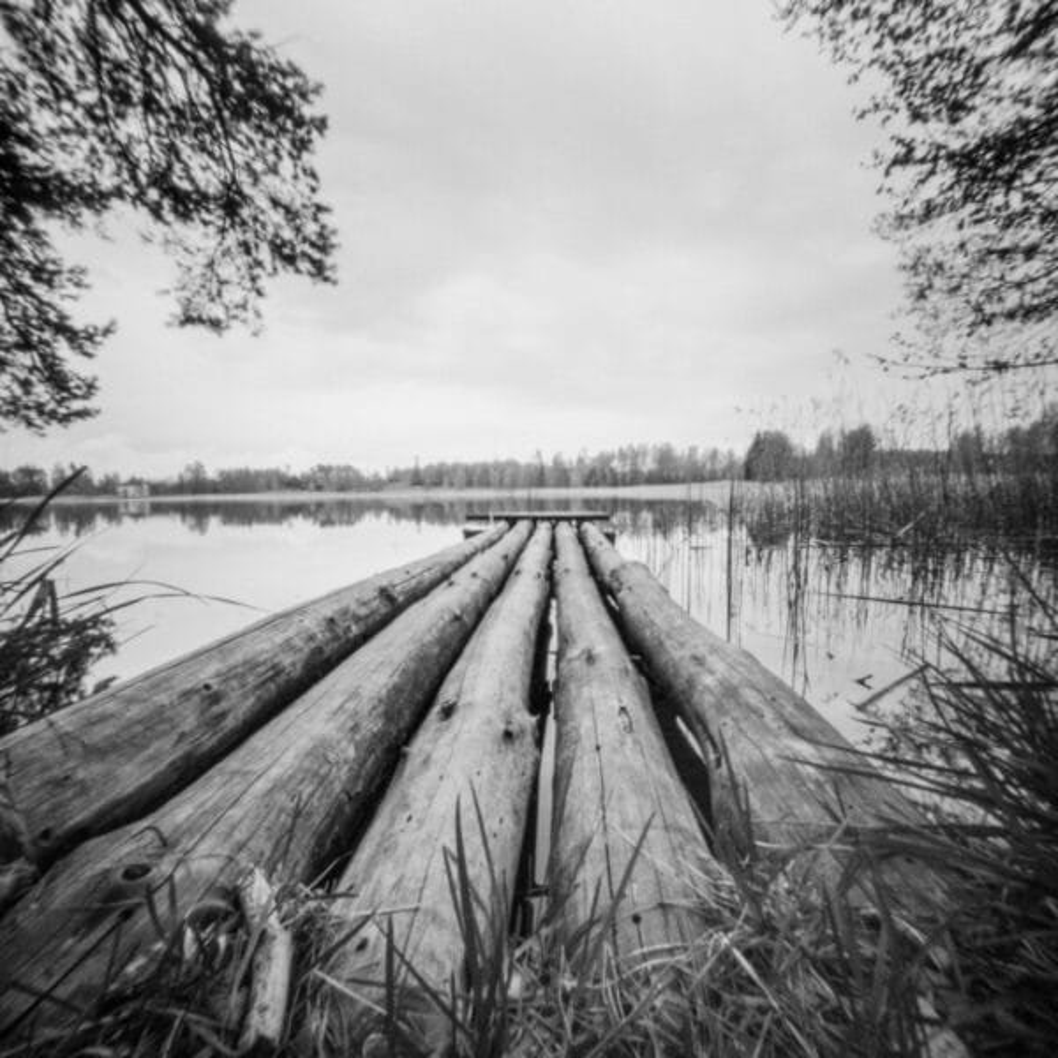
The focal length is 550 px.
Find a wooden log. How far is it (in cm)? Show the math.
Location: (422, 826)
Opposite edges: (353, 1048), (549, 529)
Apparent span = √((549 − 353)² + (1048 − 529)²) = 555 px
Real span ≈ 110.0 cm
Distance = focal length × real span / apparent span = 550 × 110.0 / 555 = 109.0 cm
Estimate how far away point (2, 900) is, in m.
0.821
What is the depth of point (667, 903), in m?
0.868
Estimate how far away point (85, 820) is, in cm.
99.1
